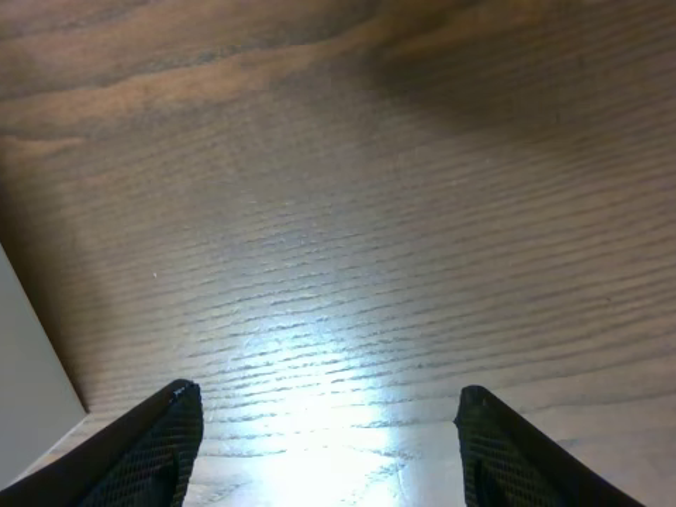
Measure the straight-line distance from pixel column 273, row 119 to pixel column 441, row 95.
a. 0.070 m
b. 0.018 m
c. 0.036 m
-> a
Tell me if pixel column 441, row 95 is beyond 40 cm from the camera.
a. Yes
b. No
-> b
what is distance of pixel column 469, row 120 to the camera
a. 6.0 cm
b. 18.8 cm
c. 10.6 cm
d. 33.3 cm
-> b
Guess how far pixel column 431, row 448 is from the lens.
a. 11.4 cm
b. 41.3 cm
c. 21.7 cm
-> c
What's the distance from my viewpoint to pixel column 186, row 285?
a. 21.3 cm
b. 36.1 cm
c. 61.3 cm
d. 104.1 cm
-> a
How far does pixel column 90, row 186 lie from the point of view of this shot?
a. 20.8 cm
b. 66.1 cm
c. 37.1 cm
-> a
